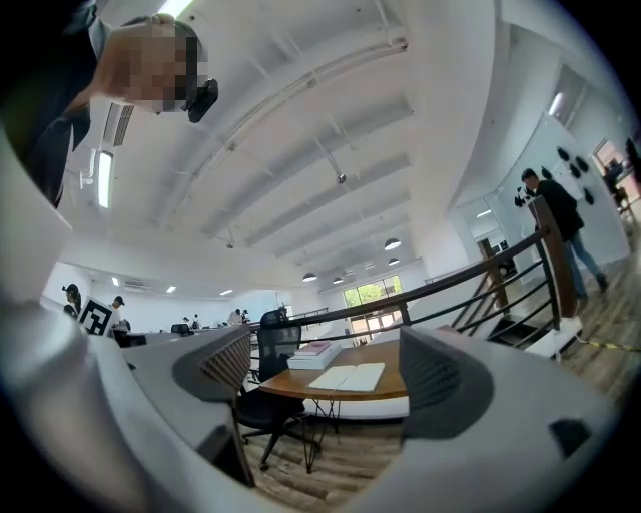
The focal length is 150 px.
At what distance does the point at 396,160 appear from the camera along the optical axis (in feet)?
10.175

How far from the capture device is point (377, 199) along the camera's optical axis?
166.19 inches

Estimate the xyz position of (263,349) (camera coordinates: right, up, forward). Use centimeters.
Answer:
(-52.1, -89.5, 123.0)

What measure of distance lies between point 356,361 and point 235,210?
12.521 ft

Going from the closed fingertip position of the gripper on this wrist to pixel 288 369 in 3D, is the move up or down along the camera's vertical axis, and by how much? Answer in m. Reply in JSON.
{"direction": "down", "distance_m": 0.666}

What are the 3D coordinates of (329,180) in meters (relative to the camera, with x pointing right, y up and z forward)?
(0.223, 1.725, 3.369)

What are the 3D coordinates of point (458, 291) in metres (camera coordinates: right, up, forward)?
(2.057, -0.557, 1.743)

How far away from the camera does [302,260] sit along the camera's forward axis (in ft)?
20.470

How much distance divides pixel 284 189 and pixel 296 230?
187.3 cm

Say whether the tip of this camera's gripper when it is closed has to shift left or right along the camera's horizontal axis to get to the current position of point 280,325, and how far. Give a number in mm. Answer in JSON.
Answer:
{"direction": "left", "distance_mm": 348}

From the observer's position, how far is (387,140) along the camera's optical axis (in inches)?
98.61

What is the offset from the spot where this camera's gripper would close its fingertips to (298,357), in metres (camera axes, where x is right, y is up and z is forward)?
(-0.120, -0.588, 0.717)

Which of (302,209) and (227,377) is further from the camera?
(302,209)

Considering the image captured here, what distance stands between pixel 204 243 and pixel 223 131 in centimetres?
354.2

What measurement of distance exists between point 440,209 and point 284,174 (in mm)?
3432

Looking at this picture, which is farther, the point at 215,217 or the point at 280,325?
the point at 215,217

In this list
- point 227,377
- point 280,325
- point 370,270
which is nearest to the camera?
point 227,377

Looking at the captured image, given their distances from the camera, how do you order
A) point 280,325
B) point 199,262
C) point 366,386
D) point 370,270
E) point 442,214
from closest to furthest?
point 366,386
point 280,325
point 442,214
point 199,262
point 370,270

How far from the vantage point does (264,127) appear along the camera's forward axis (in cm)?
185.0

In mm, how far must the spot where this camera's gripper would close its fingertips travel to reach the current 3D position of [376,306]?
1156

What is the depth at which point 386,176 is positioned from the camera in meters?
3.330

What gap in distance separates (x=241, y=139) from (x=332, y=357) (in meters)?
2.790

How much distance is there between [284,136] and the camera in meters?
2.110

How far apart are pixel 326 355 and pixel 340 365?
11.0 cm

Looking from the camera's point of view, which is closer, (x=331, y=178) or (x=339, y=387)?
(x=339, y=387)

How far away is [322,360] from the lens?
74.2 centimetres

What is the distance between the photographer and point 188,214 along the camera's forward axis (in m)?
2.824
